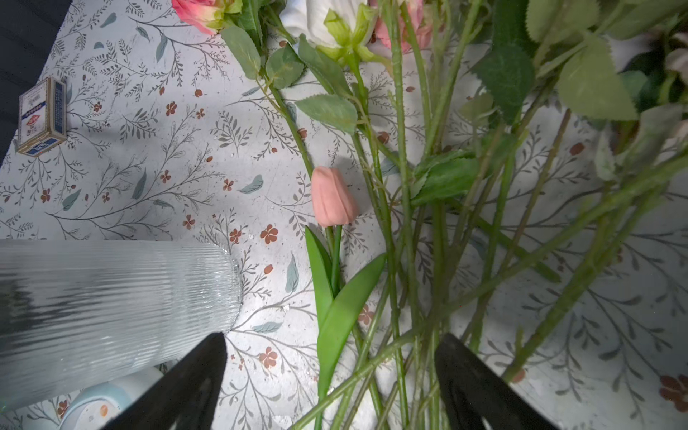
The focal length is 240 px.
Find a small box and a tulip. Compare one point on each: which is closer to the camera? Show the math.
Small box: pixel (48, 105), depth ≈ 31.8 cm
Tulip: pixel (335, 208), depth ≈ 17.5 cm
Compare the depths: 17.5 < 31.8
Answer: tulip
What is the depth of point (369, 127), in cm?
17.1
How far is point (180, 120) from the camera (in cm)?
27.5
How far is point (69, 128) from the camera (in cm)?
32.7
